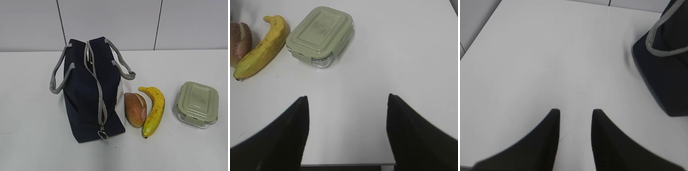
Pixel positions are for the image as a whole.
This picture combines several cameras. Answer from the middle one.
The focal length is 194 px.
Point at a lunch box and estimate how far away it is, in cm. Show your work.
Position in the image: (320, 35)
Edges: (301, 21), (341, 50)
Apparent size = sqrt((341 - 301)**2 + (50 - 21)**2) = 49 px
Actual size ~ 11.0 cm
Distance from the camera = focal length * actual size / apparent size = 194 * 11.0 / 49 = 43.6 cm
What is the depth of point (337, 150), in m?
0.324
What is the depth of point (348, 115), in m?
0.358
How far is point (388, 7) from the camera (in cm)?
53.6
